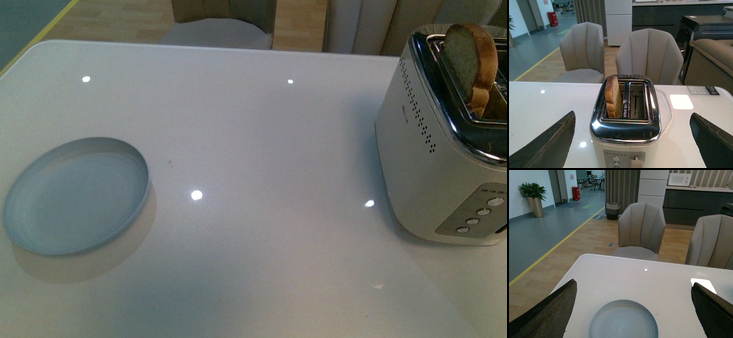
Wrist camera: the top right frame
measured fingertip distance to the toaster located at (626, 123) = 195 mm
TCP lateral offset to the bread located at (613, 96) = left: 27 mm
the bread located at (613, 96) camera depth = 332 mm
